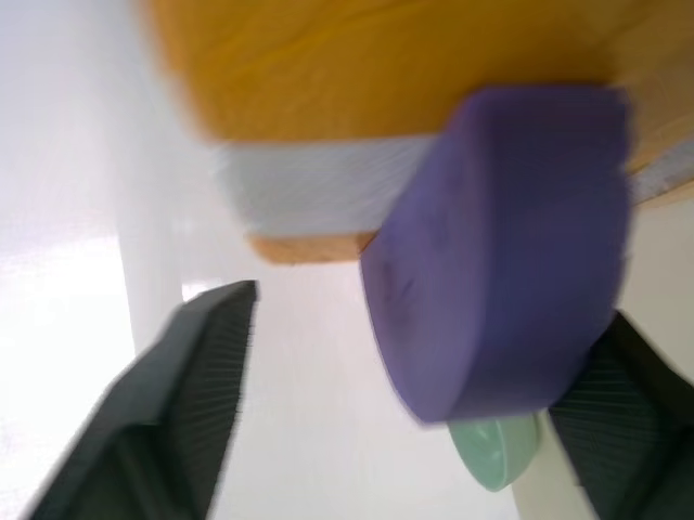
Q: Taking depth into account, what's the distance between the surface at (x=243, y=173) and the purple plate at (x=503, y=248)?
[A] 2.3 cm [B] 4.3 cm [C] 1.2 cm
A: [B] 4.3 cm
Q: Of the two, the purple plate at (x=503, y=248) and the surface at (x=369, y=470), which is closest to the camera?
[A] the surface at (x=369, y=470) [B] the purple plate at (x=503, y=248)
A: [B] the purple plate at (x=503, y=248)
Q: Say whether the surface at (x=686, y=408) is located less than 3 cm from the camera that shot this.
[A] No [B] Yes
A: [A] No
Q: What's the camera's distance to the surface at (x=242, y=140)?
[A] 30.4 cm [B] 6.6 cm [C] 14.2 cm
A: [B] 6.6 cm
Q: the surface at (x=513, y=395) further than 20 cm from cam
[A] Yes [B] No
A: [B] No
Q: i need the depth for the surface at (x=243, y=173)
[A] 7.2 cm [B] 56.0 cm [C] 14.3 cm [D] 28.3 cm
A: [A] 7.2 cm
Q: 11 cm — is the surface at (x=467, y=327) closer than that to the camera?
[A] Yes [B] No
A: [A] Yes
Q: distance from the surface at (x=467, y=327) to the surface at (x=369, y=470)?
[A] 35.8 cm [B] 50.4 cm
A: [B] 50.4 cm
